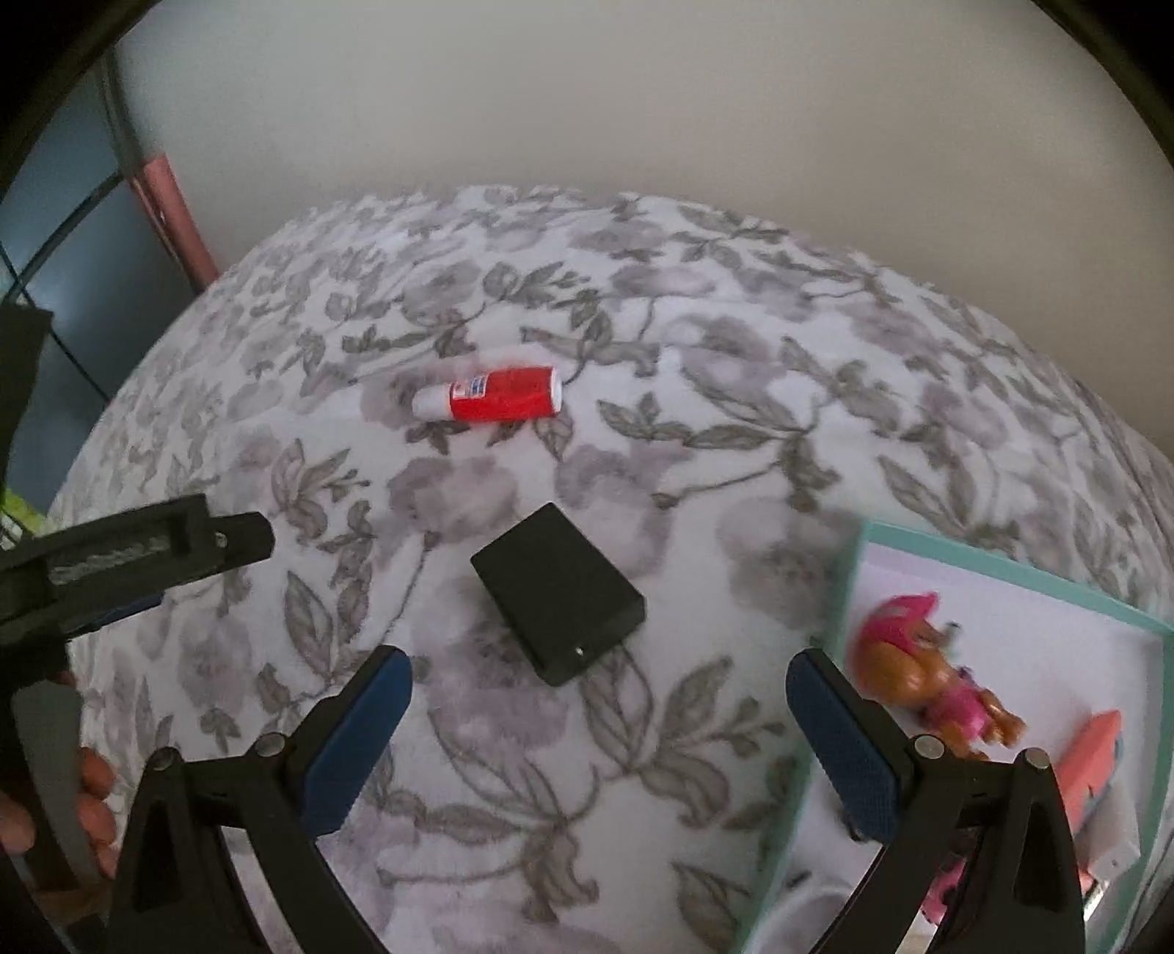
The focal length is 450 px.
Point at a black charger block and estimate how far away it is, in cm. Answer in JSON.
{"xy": [559, 601], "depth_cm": 14.2}
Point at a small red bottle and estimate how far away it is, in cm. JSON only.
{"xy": [495, 394], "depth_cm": 20.1}
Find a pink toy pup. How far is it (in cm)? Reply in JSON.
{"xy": [928, 672], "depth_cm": 10.7}
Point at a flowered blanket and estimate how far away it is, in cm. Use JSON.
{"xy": [698, 410], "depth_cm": 20.6}
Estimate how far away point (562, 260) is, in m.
0.282
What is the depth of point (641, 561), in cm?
17.5
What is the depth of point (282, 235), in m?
0.440
